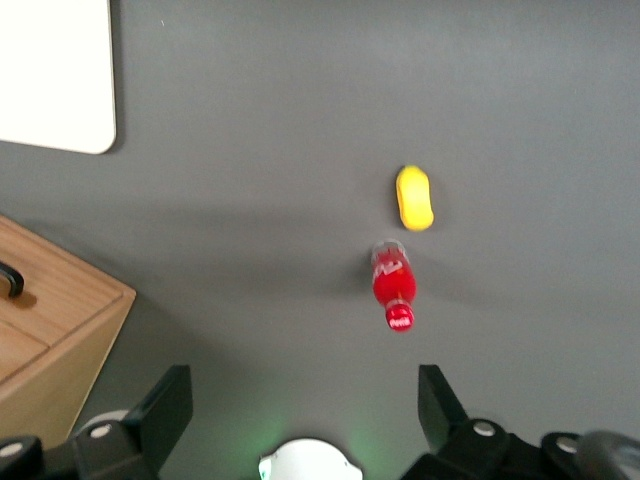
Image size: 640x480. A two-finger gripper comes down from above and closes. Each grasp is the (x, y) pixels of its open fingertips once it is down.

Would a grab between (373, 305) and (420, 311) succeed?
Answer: Yes

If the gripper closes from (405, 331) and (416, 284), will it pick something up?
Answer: Yes

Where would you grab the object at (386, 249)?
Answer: [[370, 298], [423, 296]]

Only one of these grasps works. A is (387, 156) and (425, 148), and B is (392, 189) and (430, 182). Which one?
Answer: B

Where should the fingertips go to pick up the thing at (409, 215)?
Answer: [[390, 200], [434, 194]]

